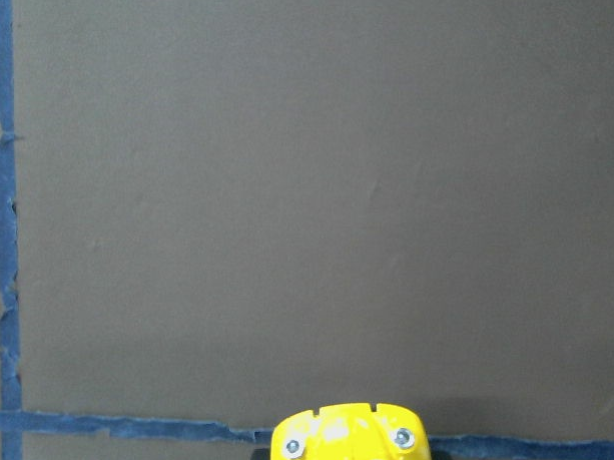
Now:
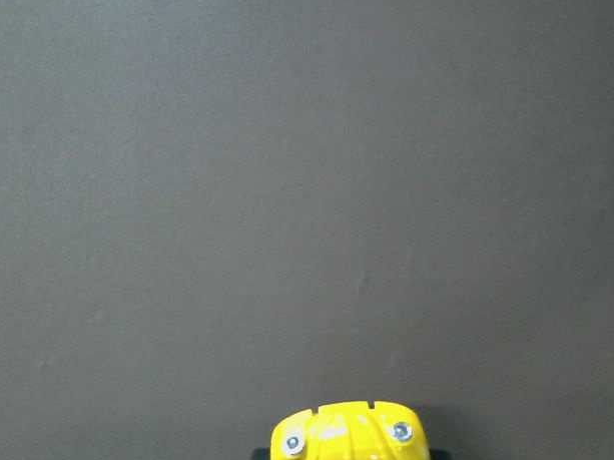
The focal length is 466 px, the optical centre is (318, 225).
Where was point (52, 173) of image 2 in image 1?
[99, 73]
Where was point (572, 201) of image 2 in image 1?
[569, 128]
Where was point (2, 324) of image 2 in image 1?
[59, 205]
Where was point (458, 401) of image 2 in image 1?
[446, 293]
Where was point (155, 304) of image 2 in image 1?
[192, 196]
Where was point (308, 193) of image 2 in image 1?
[330, 105]
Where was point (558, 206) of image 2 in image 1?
[556, 131]
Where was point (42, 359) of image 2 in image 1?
[95, 237]
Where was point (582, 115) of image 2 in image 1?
[591, 47]
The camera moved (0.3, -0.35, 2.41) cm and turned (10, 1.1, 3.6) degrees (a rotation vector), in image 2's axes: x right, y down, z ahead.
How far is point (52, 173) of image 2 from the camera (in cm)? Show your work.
Match in image 1: (99, 73)
Lens distortion: small
With the camera's turn undone = (99, 73) rotated by (-10, -1.1, -3.6) degrees = (90, 172)
Shift in x = 90 - 52 = 38 px
Pixels from centre = 90 - 318 = -228 px
Depth = (focal length * move right - pixels from centre * move ahead) / shift = (466 * 0.3 - (-228) * 2.41) / 38 = (139.8 - (-549.48)) / 38 = 689.28 / 38 = 18.1 cm
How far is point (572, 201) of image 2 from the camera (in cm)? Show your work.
Match in image 1: (569, 128)
Lens distortion: small
With the camera's turn undone = (569, 128) rotated by (-10, -1.1, -3.6) degrees = (548, 197)
Shift in x = 548 - 572 = -24 px
Pixels from centre = 548 - 318 = 230 px
Depth = (focal length * move right - pixels from centre * move ahead) / shift = (466 * 0.3 - 230 * 2.41) / (-24) = (139.8 - 554.3) / (-24) = -414.5 / (-24) = 17.3 cm
